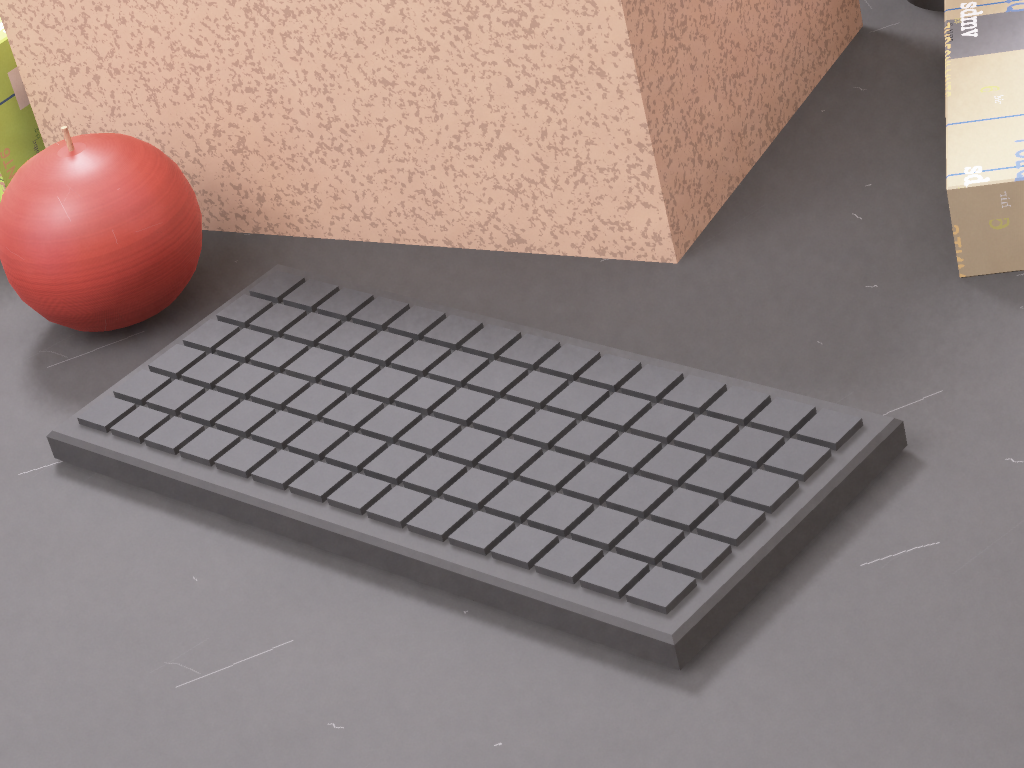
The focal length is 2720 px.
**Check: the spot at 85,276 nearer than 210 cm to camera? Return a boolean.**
true

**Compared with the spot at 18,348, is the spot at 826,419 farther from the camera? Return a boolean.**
false

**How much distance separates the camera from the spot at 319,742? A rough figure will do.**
The camera sees the spot at 319,742 at a depth of 86 cm.

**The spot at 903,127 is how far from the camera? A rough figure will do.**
Looking through the camera, the spot at 903,127 is about 111 cm away.

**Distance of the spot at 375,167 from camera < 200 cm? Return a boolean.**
true

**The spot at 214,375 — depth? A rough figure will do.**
Measured from the camera, the spot at 214,375 is 103 cm away.

